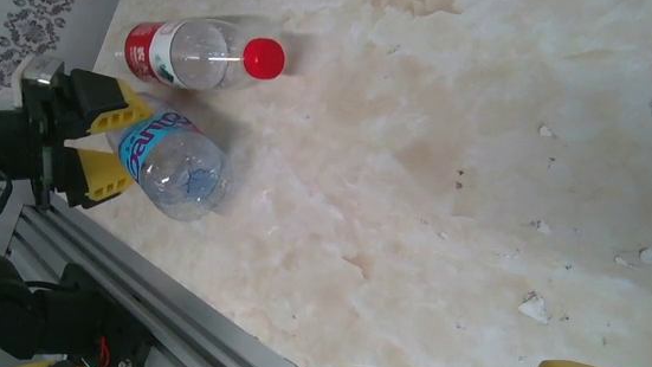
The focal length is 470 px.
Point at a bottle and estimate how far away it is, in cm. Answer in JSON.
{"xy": [201, 55], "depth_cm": 41.0}
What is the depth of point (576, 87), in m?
0.25
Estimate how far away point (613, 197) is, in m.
0.23
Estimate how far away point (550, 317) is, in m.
0.23
